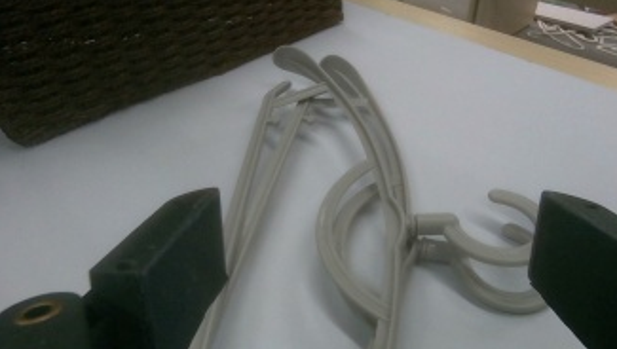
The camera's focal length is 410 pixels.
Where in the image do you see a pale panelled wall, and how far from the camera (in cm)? I don't see a pale panelled wall.
